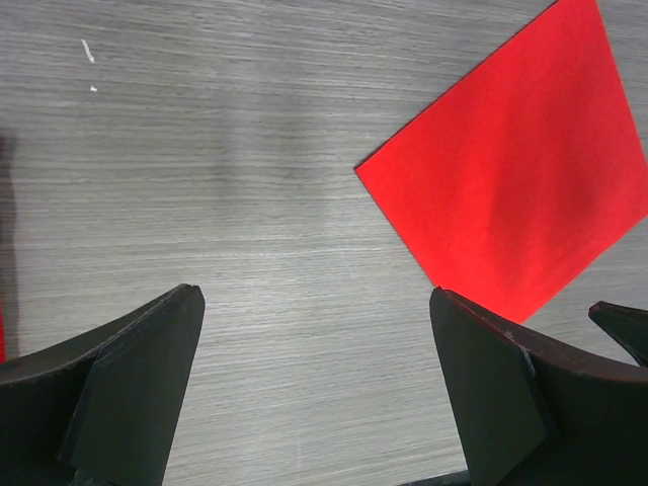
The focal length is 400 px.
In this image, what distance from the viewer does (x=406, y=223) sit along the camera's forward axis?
27.7 centimetres

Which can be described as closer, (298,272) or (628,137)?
(298,272)

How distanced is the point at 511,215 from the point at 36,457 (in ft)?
1.011

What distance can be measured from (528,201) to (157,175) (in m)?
0.261

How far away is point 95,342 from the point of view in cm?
8.8

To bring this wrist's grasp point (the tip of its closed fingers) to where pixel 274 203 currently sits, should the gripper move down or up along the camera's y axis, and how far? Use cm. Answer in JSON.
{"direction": "up", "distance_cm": 4.4}

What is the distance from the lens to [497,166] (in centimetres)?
28.4

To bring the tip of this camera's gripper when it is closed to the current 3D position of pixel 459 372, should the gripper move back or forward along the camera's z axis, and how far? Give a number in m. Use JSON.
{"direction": "back", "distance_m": 0.030}

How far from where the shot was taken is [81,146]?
0.208 metres

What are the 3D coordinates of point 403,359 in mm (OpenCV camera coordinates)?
(62, 91, 313)

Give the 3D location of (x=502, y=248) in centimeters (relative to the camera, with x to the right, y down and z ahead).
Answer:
(13.8, 0.3, 30.7)

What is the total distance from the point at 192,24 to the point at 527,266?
0.291 m

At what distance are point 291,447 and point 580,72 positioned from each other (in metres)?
0.350

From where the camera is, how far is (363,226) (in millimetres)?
269

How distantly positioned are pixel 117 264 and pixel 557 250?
0.326 metres

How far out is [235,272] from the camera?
0.253 meters

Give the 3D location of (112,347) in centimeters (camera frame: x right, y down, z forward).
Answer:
(-4.6, 2.2, 8.6)

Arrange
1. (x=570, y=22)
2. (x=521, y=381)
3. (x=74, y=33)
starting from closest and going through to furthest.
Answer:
(x=521, y=381) → (x=74, y=33) → (x=570, y=22)

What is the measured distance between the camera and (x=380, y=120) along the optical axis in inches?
9.85

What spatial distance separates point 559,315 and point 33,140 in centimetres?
40.2

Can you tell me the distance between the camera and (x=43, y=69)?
0.635 ft

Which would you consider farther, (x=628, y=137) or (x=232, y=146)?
(x=628, y=137)

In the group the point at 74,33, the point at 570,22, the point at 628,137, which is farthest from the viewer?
the point at 628,137

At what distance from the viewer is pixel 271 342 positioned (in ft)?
0.903

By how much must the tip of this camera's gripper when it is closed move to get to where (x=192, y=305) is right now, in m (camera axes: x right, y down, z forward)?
(-0.042, 0.003, -0.012)

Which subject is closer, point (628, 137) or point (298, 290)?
point (298, 290)

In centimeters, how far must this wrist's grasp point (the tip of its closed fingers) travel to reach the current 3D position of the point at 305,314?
13.1
